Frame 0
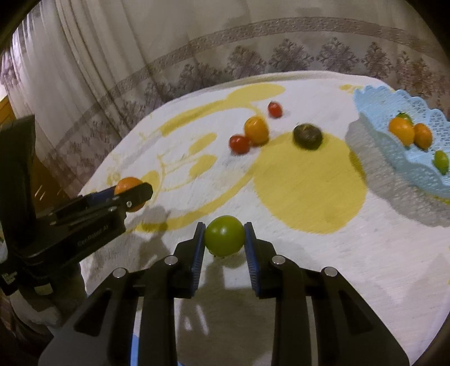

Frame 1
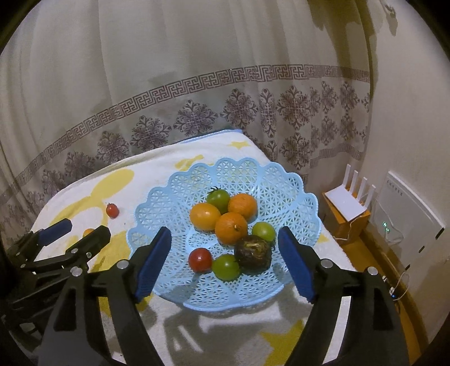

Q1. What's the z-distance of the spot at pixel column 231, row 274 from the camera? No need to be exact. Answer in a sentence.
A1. Seen from the camera, the spot at pixel column 231, row 274 lies at a depth of 16 cm.

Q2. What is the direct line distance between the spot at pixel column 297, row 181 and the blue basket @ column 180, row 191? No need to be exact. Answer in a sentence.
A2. A straight line from the spot at pixel column 297, row 181 to the blue basket @ column 180, row 191 would be 17 cm long.

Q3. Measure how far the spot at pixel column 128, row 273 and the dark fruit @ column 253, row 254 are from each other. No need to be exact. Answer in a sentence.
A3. The distance of the spot at pixel column 128, row 273 from the dark fruit @ column 253, row 254 is about 12 cm.

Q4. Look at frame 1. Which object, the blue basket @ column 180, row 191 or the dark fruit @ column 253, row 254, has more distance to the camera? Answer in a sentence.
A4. For the blue basket @ column 180, row 191 versus the dark fruit @ column 253, row 254, the deeper object is the blue basket.

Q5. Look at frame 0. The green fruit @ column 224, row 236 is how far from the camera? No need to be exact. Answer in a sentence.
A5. The green fruit @ column 224, row 236 appears at a camera distance of 11 cm.

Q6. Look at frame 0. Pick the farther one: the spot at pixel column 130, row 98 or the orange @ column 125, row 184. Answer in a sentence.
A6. Of the spot at pixel column 130, row 98 and the orange @ column 125, row 184, the camera is farther from the spot at pixel column 130, row 98.

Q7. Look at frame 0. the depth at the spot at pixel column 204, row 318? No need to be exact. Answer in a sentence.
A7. Looking through the camera, the spot at pixel column 204, row 318 is about 11 cm away.

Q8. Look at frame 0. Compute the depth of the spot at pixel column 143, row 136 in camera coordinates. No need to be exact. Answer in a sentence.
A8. The camera is separated from the spot at pixel column 143, row 136 by 41 cm.

